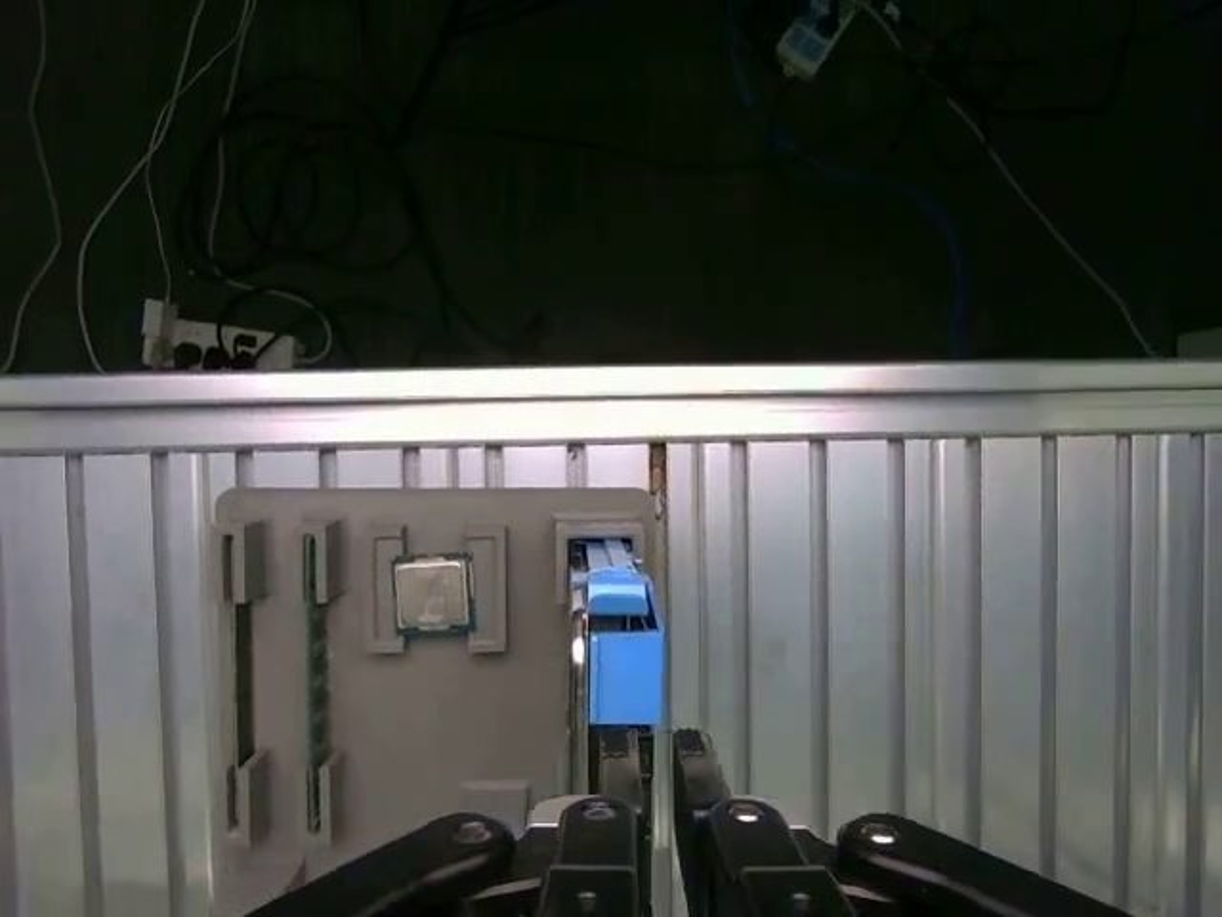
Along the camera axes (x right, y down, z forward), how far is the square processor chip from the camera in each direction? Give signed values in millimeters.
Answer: -81, 57, 346
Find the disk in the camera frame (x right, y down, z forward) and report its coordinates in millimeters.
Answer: 3, 56, 212
